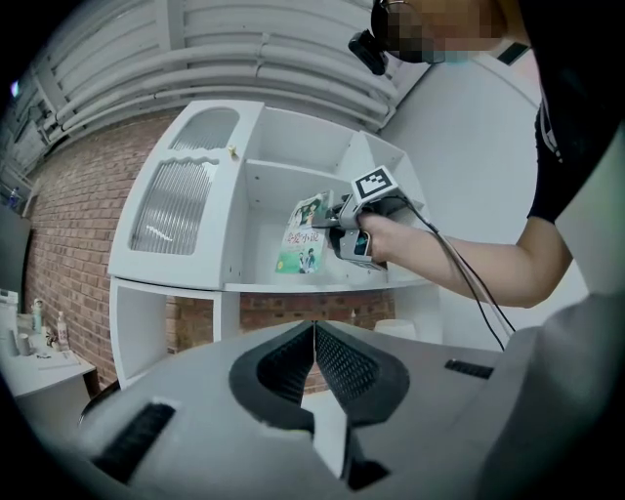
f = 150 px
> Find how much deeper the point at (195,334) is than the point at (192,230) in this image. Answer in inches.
7.2 inches
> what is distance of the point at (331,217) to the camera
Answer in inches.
10.5 inches
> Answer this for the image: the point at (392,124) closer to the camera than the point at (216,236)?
no
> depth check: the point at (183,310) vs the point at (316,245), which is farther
the point at (183,310)
